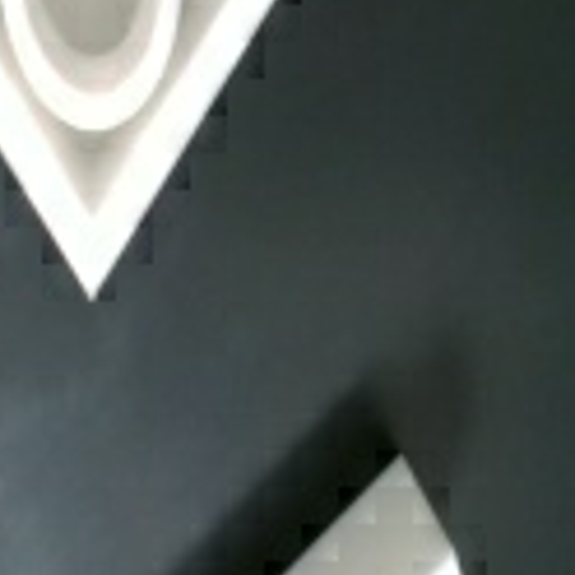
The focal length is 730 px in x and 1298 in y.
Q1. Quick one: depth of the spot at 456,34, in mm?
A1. Its depth is about 184 mm.

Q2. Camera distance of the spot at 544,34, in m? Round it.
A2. Estimated at 0.19 m.

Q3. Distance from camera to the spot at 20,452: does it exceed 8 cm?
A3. yes

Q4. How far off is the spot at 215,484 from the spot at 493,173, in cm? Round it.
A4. Best guess: 8 cm.

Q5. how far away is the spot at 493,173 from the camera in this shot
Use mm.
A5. 194 mm, roughly.

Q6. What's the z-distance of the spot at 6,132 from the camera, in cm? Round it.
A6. I'd say 13 cm.

